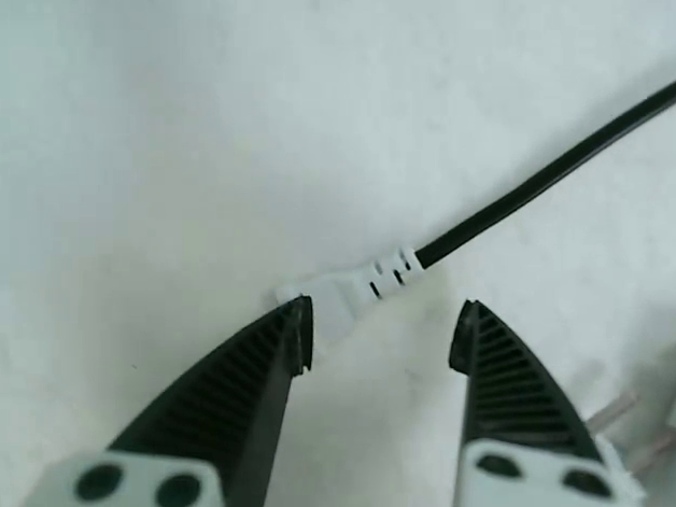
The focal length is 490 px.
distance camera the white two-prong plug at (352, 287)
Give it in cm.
16.3 cm

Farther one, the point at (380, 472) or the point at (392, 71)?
the point at (380, 472)

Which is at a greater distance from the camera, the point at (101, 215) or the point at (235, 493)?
the point at (101, 215)

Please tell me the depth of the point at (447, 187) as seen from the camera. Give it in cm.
15.3 cm

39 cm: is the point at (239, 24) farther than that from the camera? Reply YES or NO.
NO

